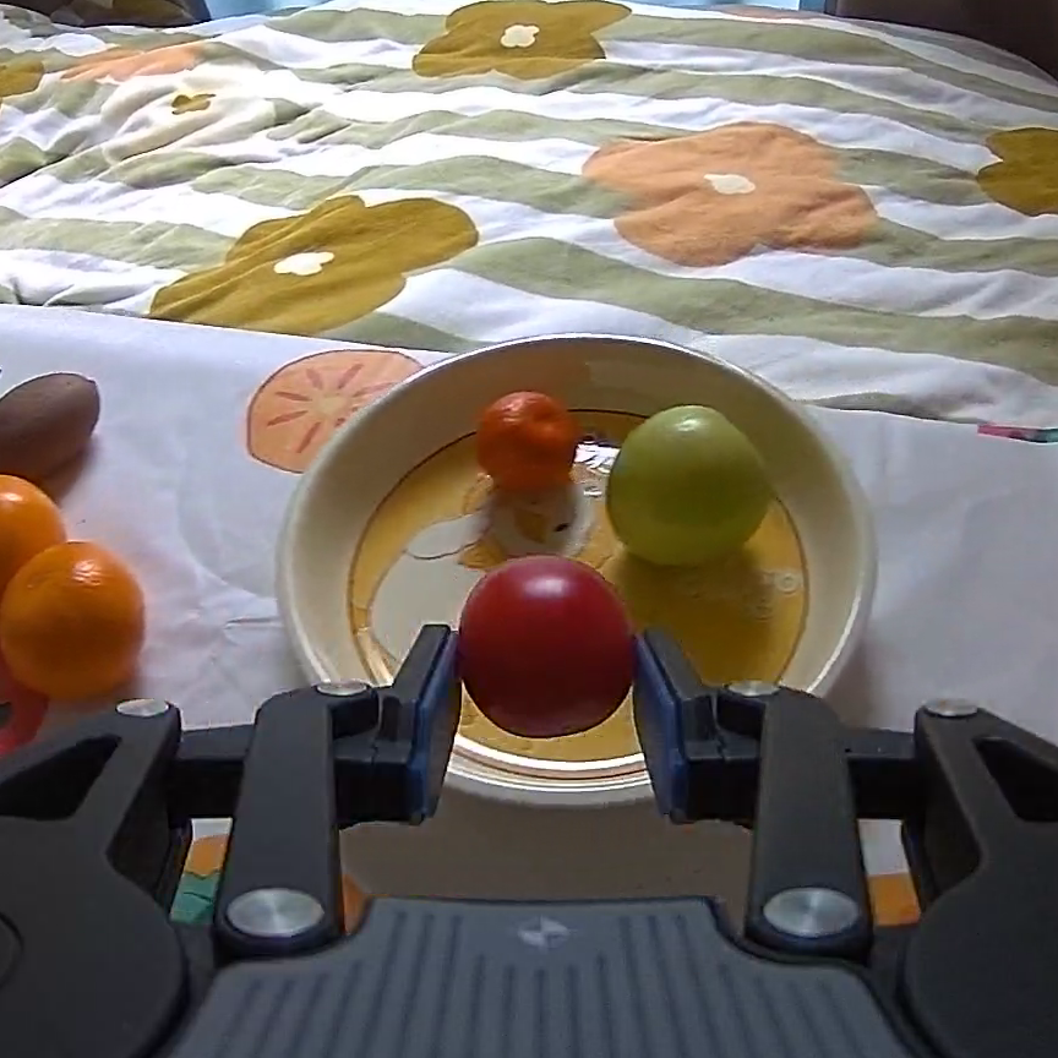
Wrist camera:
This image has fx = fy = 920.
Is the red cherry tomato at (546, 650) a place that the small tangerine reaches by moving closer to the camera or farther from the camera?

Closer

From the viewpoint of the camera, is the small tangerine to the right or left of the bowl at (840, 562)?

Left

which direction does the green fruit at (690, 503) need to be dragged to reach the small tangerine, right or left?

Left

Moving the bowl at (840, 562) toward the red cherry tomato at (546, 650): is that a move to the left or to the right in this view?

Left

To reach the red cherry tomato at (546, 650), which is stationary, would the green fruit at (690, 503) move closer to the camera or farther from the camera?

Closer

